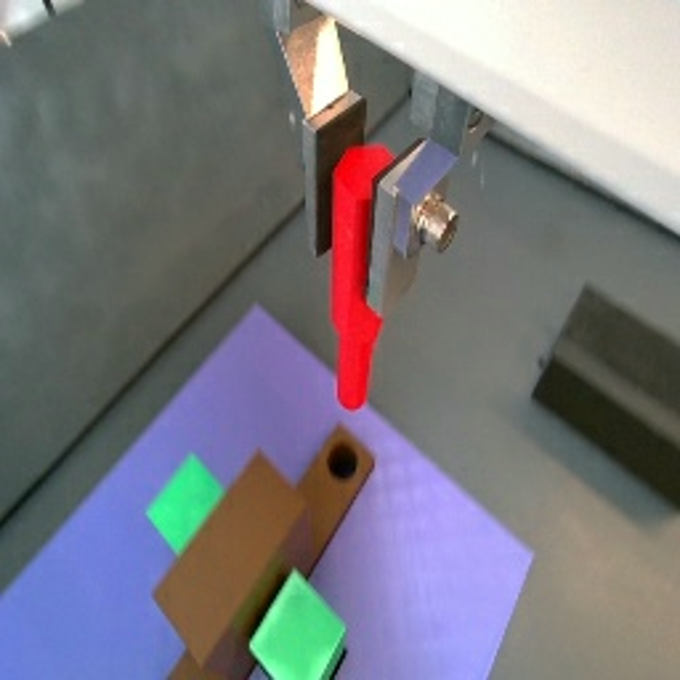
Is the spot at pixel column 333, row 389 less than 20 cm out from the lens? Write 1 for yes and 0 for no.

0

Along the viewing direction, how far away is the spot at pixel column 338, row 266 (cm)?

15.9 cm.

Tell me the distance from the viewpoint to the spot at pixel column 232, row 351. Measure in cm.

30.9 cm.

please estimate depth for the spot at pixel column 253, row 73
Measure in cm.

41.9 cm.

